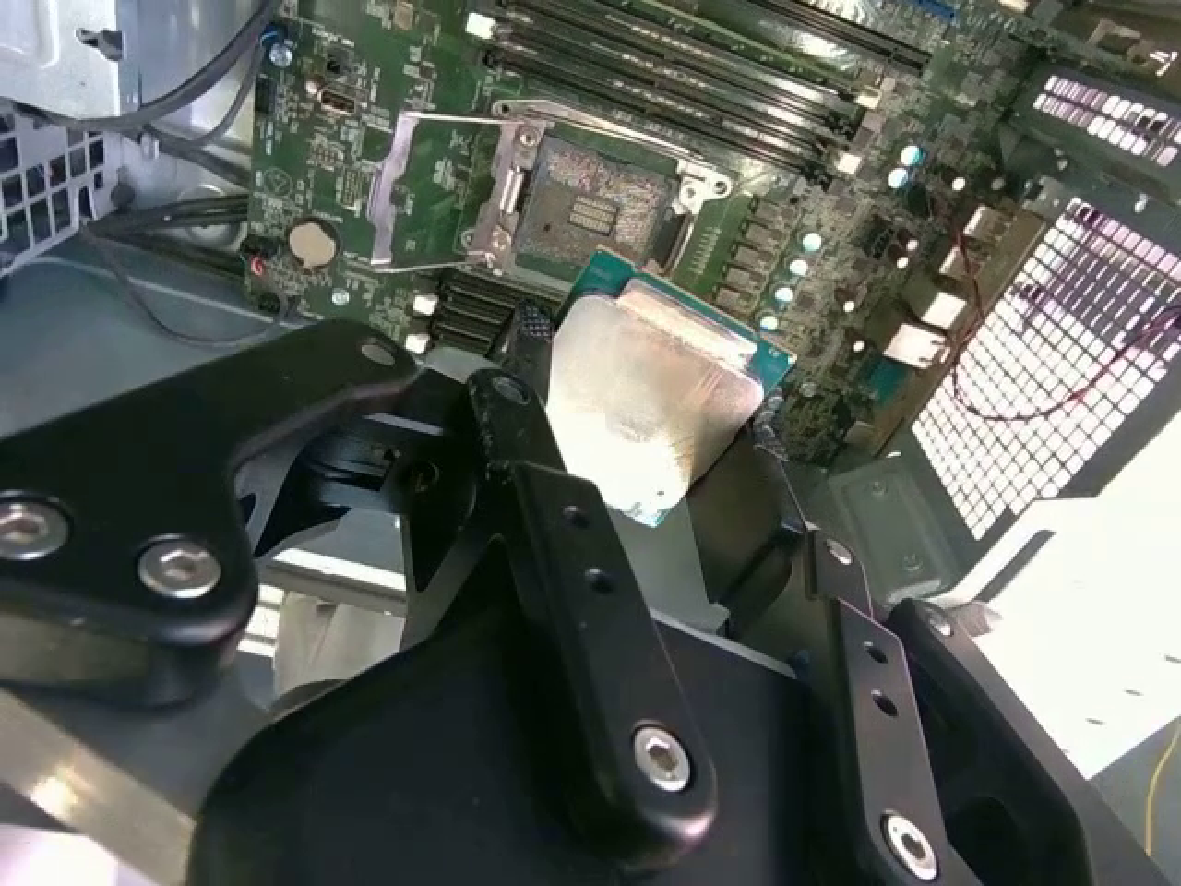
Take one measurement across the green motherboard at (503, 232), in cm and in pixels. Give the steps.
True size ≈ 30.2 cm
Endpoints: (251, 232), (947, 232)
Size in the image = 947 − 251 = 696 px
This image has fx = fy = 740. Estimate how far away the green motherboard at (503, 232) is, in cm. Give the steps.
Depth = focal length × true size ÷ size in the image = 740 × 30.2 ÷ 696 = 32.1 cm
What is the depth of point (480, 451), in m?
0.098
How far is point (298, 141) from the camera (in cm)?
29.9
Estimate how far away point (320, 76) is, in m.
0.281
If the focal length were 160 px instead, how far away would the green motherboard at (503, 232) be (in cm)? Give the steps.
Depth = focal length × true size ÷ size in the image = 160 × 30.2 ÷ 696 = 6.9 cm
